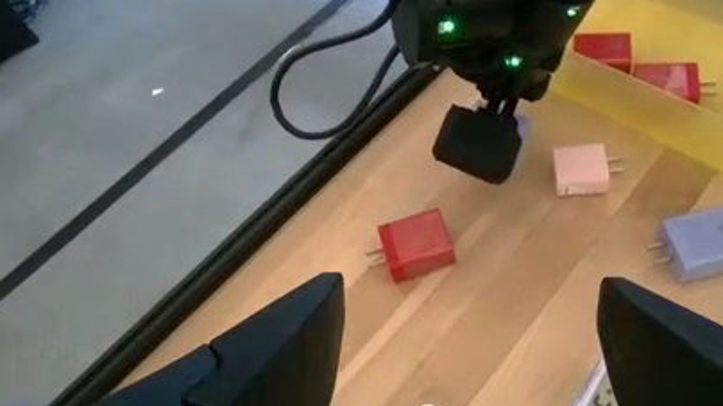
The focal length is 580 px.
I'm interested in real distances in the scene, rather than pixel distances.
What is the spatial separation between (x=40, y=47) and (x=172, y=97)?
85.5 cm

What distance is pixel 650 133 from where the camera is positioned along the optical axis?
49.7cm

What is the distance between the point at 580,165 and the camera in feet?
1.56

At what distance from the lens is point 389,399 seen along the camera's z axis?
0.43 metres

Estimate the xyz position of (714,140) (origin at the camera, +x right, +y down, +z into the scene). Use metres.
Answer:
(0.287, -0.051, 0.443)

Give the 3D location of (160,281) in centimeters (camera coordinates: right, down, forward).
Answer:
(-54.7, 21.6, 164.6)

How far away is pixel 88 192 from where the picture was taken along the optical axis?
76.62 inches

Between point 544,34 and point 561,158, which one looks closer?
point 544,34

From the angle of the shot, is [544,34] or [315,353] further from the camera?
[544,34]

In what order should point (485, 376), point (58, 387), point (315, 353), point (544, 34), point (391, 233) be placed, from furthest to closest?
point (58, 387), point (391, 233), point (485, 376), point (544, 34), point (315, 353)

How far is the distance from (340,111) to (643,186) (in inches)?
56.34

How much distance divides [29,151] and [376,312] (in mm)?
2073

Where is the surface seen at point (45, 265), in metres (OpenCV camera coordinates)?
(-0.931, 0.186, 1.803)

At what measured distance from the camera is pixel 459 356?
435mm

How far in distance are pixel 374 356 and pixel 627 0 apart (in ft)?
1.54

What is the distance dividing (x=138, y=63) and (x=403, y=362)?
2.15m

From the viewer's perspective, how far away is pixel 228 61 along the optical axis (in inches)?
85.15

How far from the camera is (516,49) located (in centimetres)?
39.5

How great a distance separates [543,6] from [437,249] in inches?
7.96

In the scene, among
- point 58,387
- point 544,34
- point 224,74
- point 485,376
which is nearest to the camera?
point 544,34

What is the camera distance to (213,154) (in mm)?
1890

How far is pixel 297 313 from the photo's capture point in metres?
0.09

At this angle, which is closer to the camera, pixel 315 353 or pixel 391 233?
pixel 315 353
